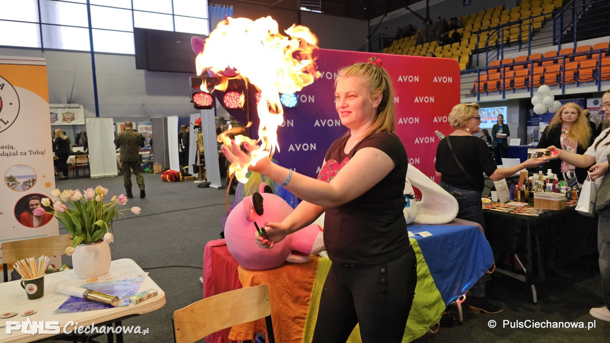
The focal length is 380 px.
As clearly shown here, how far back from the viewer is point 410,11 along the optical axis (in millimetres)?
18359

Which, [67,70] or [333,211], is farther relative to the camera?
[67,70]

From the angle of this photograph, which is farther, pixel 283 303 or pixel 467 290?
pixel 467 290

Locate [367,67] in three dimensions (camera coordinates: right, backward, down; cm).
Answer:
(23, -140, -38)

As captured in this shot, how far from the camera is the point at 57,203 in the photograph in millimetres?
2014

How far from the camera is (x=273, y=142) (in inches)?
49.9

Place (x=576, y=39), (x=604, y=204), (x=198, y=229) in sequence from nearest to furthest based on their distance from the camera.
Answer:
(x=604, y=204), (x=198, y=229), (x=576, y=39)

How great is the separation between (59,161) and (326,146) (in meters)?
11.9

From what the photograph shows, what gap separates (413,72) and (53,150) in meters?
12.3

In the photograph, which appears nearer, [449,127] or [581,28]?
[449,127]

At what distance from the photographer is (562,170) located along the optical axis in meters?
4.03

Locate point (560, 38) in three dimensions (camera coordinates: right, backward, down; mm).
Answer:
(7438, -11086, -3870)

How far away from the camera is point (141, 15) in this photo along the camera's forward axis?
46.0 ft

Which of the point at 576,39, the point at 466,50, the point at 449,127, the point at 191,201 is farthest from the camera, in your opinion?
the point at 466,50

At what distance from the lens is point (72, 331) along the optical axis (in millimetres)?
1653

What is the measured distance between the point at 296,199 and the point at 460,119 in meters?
1.49

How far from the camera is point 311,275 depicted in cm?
223

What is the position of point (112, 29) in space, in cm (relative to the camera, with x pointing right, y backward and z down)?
(-698, -1385, -516)

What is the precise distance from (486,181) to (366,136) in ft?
15.5

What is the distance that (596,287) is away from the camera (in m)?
3.47

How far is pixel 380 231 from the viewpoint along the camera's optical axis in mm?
1357

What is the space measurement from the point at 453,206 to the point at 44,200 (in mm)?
2709

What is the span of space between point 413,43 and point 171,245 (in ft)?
50.0
